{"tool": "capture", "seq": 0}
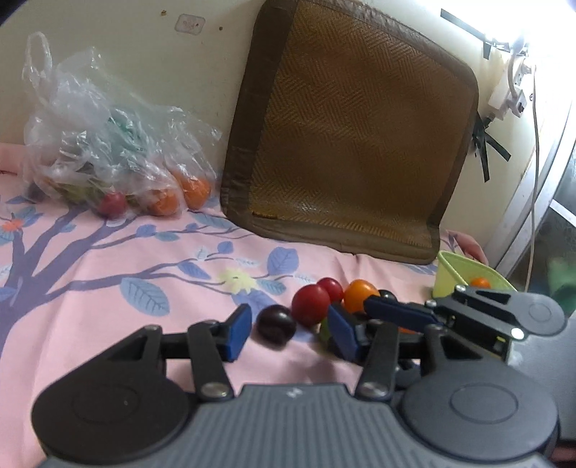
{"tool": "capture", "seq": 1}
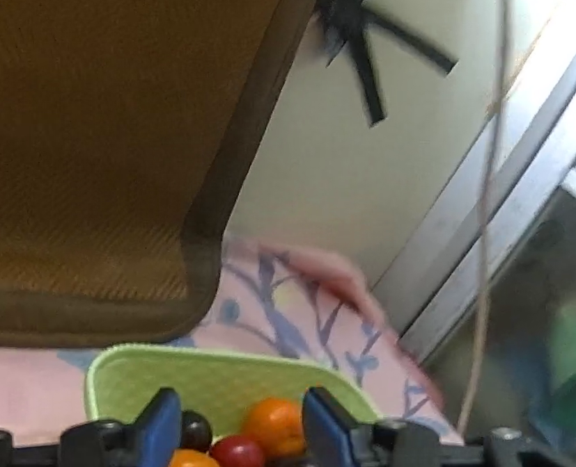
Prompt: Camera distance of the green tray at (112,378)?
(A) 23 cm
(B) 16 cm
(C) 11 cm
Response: A

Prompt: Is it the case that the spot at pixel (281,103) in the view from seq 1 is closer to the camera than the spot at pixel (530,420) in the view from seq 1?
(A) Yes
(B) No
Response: A

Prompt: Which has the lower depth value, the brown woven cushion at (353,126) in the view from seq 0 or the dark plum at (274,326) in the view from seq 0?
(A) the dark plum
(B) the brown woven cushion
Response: A

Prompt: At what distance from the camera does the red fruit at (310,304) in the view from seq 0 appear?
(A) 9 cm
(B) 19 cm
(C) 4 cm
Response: B

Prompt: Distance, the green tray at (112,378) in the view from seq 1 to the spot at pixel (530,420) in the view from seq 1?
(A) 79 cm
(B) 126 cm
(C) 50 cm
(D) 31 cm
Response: C

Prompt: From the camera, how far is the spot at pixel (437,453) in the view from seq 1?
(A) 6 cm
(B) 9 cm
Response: B

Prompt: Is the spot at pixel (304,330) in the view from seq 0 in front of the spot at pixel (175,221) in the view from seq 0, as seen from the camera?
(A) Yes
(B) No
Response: A

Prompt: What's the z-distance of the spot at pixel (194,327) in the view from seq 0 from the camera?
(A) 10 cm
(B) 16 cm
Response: A

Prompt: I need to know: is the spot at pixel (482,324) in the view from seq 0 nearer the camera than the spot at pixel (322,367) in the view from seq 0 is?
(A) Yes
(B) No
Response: A

